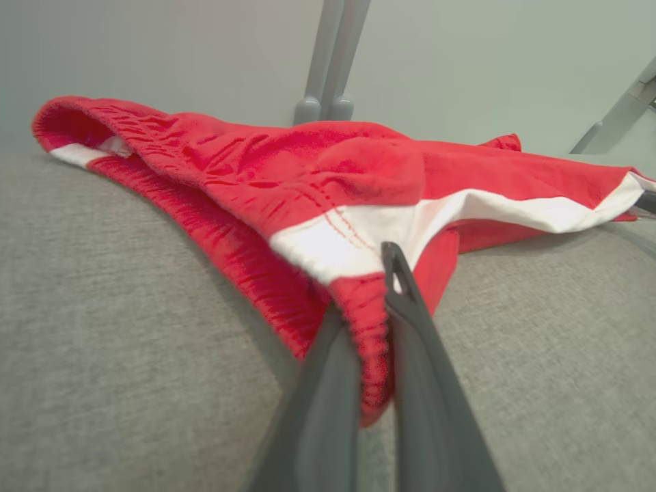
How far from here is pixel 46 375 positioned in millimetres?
83

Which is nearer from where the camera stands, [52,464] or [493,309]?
[52,464]

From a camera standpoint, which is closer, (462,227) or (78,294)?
(78,294)

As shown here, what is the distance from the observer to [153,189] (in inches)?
5.24

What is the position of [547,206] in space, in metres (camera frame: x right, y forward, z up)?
(0.117, 0.164, 0.021)

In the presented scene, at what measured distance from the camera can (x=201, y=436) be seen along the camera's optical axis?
81 millimetres

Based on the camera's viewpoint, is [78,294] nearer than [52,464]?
No

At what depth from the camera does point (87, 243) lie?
0.108 metres

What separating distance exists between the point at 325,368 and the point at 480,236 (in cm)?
11.8

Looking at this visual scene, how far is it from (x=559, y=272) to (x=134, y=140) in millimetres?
201

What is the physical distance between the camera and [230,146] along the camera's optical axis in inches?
5.66

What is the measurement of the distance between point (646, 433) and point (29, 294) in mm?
202

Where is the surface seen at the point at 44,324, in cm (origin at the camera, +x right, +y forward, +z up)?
(-7.1, 9.0, -2.0)

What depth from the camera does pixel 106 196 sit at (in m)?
0.123

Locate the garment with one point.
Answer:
(352, 171)

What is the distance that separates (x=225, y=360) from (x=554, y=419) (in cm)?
10.6

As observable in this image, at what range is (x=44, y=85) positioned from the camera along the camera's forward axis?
362mm

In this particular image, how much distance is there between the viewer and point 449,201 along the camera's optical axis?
0.139 m
